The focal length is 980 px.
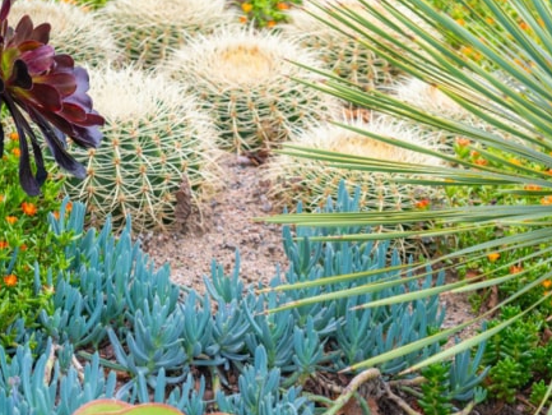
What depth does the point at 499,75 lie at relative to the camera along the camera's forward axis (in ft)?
11.8

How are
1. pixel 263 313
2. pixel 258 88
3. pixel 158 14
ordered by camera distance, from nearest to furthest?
pixel 263 313
pixel 258 88
pixel 158 14

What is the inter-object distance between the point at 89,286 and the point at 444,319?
42.9 inches

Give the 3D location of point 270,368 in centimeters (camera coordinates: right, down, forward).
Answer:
(-1, 41, 250)

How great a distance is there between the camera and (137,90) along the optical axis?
11.4 feet

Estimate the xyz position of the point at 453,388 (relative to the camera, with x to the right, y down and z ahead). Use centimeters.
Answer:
(47, 48, 258)

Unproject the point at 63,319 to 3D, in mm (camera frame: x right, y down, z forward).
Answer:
(-538, 284, 2468)

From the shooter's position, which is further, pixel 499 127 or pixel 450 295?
pixel 450 295

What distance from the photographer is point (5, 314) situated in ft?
7.95

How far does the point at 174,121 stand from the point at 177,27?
133cm

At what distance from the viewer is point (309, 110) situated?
155 inches

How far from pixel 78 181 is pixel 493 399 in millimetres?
1503

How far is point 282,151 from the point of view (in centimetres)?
219

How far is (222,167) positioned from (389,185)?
2.62 ft

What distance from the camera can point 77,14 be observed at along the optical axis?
171 inches

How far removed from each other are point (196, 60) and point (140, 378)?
224 centimetres

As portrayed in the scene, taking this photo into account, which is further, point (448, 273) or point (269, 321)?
point (448, 273)

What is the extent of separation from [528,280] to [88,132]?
1.72 metres

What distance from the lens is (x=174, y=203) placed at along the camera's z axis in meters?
3.40

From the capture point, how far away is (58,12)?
4302 mm

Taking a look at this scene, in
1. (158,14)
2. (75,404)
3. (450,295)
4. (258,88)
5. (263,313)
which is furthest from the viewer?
(158,14)

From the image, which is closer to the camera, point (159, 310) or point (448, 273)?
point (159, 310)

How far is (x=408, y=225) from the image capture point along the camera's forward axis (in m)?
3.37
